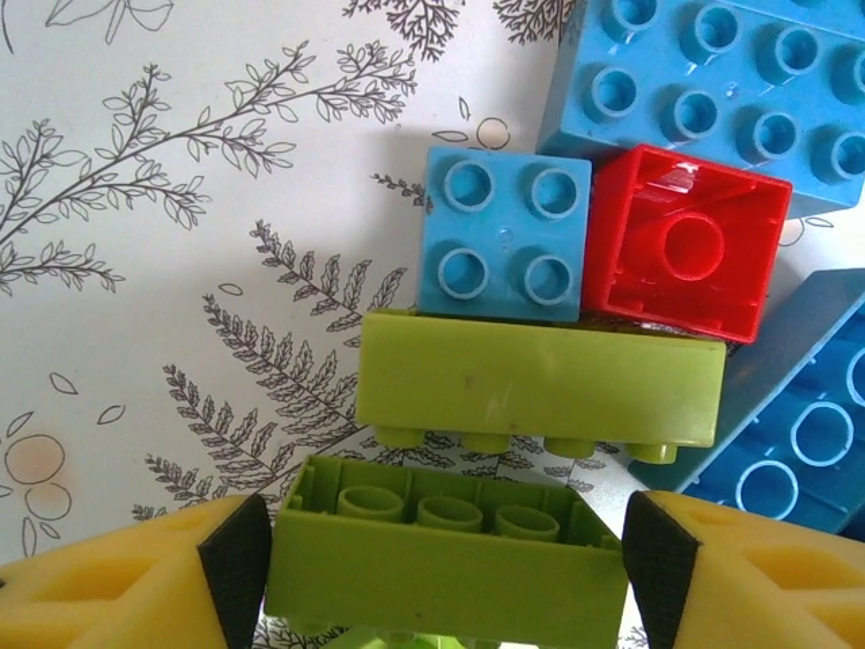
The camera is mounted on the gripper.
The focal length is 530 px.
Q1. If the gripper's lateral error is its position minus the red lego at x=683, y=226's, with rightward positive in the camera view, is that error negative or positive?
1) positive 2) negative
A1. 2

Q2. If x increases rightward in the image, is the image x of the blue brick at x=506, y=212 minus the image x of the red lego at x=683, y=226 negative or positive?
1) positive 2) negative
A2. 2

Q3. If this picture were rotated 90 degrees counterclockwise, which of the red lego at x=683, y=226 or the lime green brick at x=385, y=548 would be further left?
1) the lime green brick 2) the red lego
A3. 2

